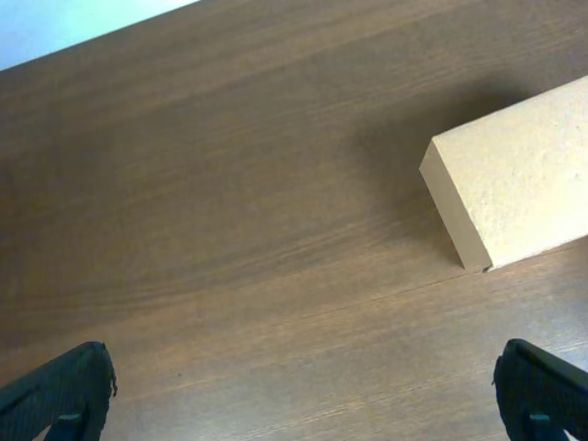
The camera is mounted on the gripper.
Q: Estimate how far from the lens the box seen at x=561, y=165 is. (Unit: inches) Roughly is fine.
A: 14
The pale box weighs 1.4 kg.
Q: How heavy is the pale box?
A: 1.4 kg
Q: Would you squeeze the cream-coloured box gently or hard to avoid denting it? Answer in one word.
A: gently
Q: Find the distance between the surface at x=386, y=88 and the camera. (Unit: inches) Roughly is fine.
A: 20
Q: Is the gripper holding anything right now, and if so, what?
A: no, nothing
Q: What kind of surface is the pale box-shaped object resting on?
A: a brown wooden surface
